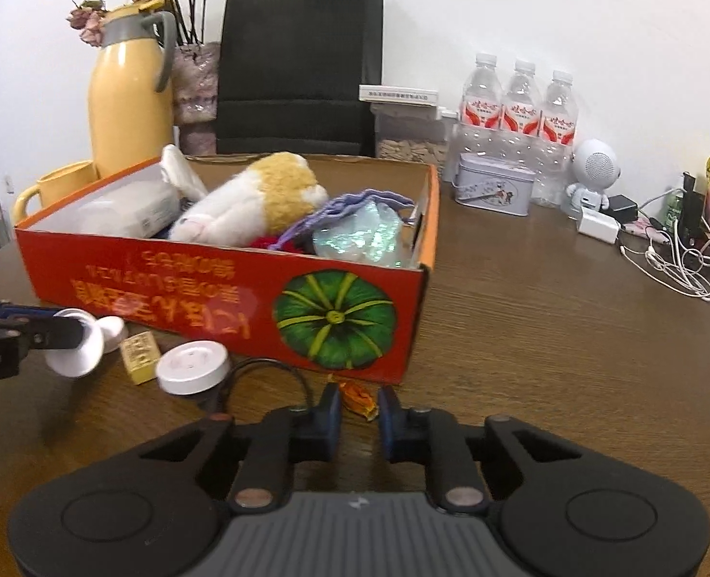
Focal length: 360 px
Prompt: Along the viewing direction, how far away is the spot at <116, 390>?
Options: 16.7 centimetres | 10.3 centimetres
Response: 16.7 centimetres

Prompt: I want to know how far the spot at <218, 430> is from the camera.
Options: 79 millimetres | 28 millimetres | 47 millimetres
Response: 79 millimetres

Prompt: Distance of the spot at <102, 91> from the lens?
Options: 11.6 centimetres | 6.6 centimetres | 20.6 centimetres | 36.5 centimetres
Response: 36.5 centimetres

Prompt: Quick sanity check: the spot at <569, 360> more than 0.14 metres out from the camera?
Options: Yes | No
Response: Yes

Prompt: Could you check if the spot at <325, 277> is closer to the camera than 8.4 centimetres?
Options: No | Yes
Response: No

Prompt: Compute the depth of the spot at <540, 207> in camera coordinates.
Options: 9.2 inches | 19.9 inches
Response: 19.9 inches

